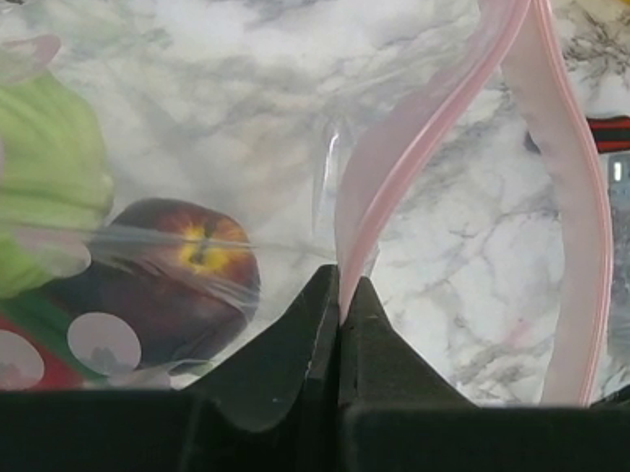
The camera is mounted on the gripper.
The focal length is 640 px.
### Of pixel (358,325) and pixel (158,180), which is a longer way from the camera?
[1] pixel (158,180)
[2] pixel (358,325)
[1] pixel (158,180)

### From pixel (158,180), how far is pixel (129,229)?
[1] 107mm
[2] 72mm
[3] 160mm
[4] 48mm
[1] 107mm

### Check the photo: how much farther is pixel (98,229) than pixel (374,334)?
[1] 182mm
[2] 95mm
[1] 182mm

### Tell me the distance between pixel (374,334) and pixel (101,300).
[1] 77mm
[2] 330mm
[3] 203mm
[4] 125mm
[3] 203mm

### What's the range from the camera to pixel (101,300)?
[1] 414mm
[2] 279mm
[2] 279mm

